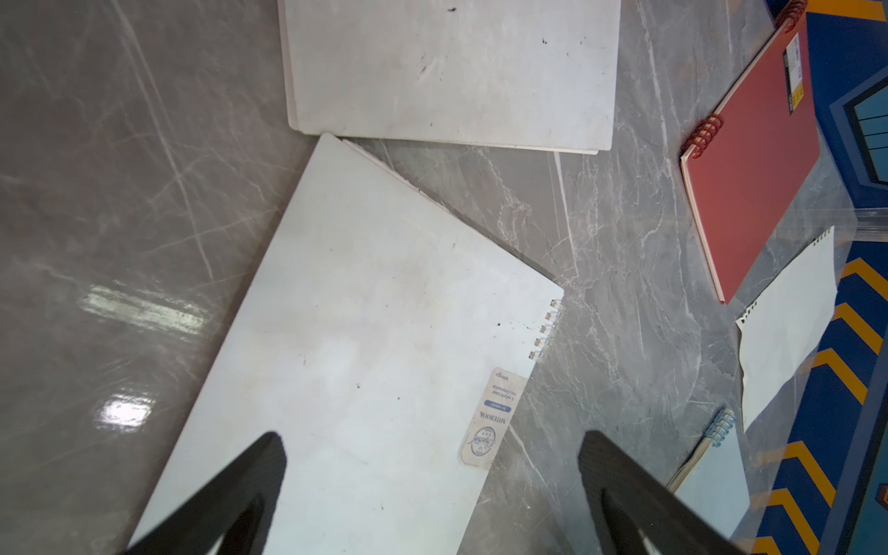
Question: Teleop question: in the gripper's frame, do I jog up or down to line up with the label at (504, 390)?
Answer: Down

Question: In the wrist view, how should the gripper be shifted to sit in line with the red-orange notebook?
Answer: Right by 33.5 cm, up by 4.4 cm

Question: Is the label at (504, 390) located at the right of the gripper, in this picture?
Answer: Yes

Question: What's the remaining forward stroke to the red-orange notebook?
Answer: 28.3 cm

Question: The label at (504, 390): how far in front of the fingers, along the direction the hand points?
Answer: 9.6 cm

